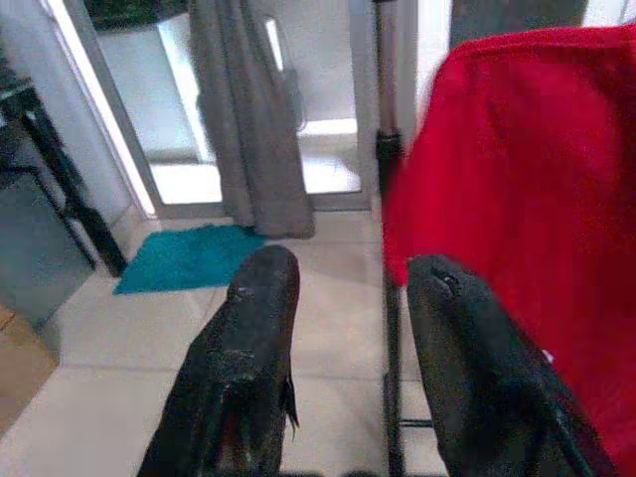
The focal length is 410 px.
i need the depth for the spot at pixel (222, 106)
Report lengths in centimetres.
113.7cm
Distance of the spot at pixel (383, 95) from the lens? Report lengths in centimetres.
40.8cm
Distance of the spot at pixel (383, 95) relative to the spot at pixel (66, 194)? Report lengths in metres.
1.233m
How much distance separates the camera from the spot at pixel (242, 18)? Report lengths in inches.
41.6in
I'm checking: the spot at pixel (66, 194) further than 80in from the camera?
no
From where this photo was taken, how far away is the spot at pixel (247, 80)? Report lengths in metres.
1.101m
